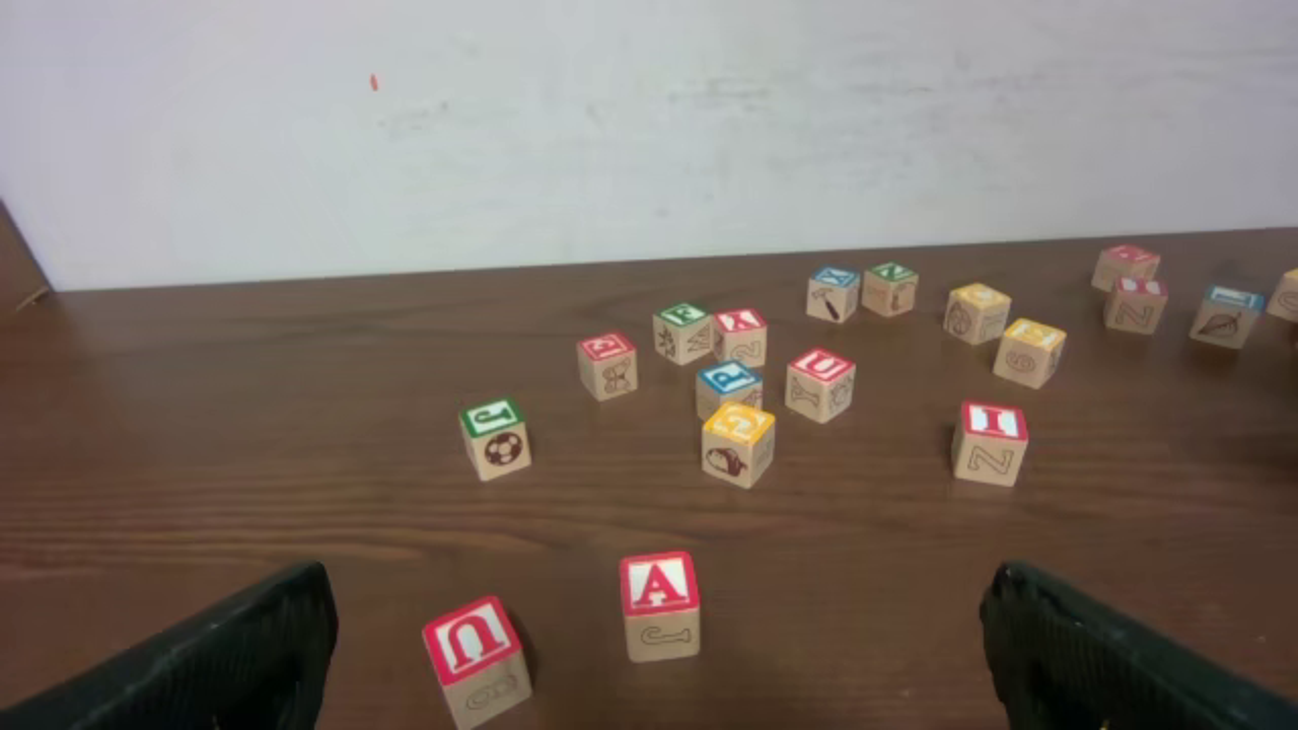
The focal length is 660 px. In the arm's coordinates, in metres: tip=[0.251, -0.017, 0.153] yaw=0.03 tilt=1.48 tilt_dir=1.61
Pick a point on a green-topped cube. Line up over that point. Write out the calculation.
Green-topped cube: at (491, 434)
Spot straight below the gripper: below the image
Error right in the image ≈ -0.092 m
Error up in the image ≈ 0.220 m
Image right, in the arm's axes = (cos(yaw), sin(yaw)) = (cos(0.03), sin(0.03)) = (1.000, 0.030)
Image up, in the arm's axes = (-sin(yaw), cos(yaw)) = (-0.030, 1.000)
Move = error right · image right + error up · image up = -0.092 · (1.000, 0.030) + 0.220 · (-0.030, 1.000) = (-0.099, 0.217) m
New position = tip + move = (0.251, -0.017) + (-0.099, 0.217) = (0.152, 0.200) m
Distance to move = √((-0.099)² + 0.217²) = 0.239 m
Already lined up (within 0.02 m)? 0.239 ≥ 0.02, so no
